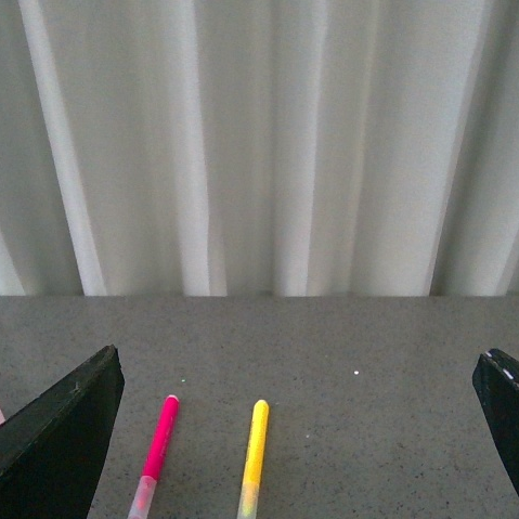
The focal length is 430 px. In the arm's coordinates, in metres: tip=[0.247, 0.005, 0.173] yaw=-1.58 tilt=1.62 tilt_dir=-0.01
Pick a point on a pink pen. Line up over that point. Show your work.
Pink pen: pixel (165, 426)
Going straight down, the gripper lands: below the picture
Error right in the picture ≈ -0.105 m
Error up in the picture ≈ 0.224 m
Picture right, in the arm's axes = (cos(yaw), sin(yaw)) = (cos(-1.58), sin(-1.58)) = (-0.009, -1.000)
Picture up, in the arm's axes = (-sin(yaw), cos(yaw)) = (1.000, -0.009)
Move = error right × picture right + error up × picture up = -0.105 × (-0.009, -1.000) + 0.224 × (1.000, -0.009) = (0.225, 0.103) m
Target = tip + move = (0.247, 0.005) + (0.225, 0.103) = (0.472, 0.108) m
Length of the move = √(0.225² + 0.103²) = 0.247 m
Lined up before the move (within 0.02 m)? 0.247 ≥ 0.02, so no
